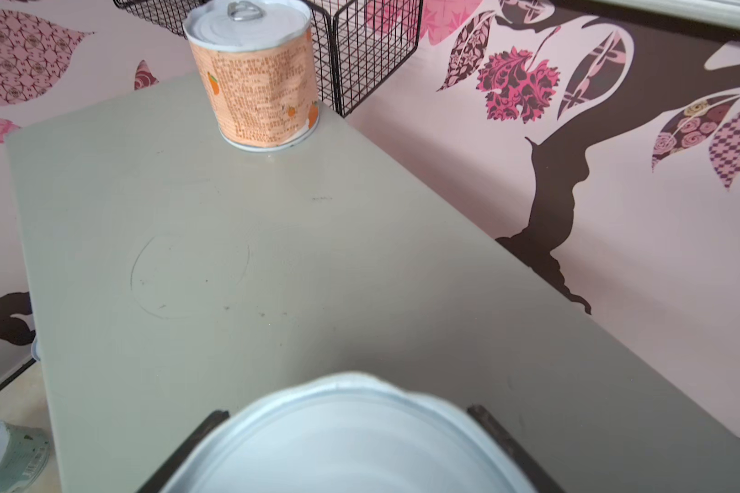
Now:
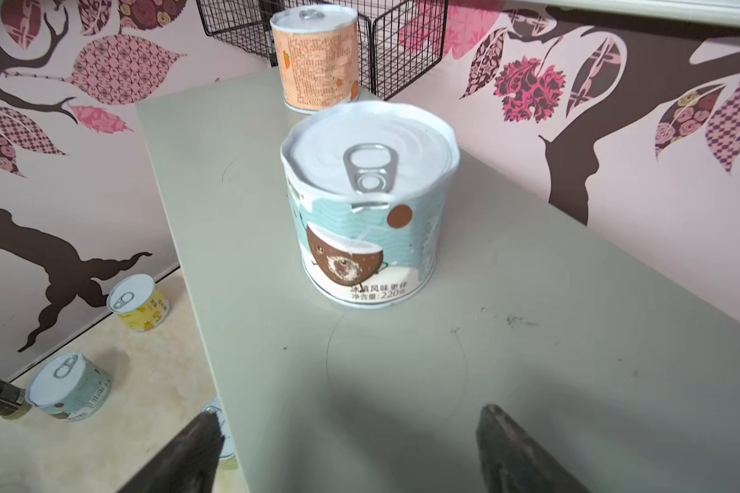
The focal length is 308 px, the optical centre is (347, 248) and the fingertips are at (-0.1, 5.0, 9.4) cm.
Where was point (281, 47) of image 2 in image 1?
[203, 66]
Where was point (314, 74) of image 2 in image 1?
[255, 104]
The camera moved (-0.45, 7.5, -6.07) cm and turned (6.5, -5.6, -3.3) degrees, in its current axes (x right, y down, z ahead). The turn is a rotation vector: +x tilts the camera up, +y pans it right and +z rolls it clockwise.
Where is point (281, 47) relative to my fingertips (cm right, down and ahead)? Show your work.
Same point in image 1: (203, 66)
Lens distortion: small, but non-square pixels can throw off triangulation
Depth by eye ≈ 25.6 cm
Right of the camera ≈ -5.5 cm
Down from the camera ≈ -15.6 cm
Offset = (right, down, depth) − fingertips = (-5.5, -15.6, 25.6) − (-0.1, 5.0, 9.4) = (-5.4, -20.6, 16.2) cm
Would the fingertips close on that exact spot? no
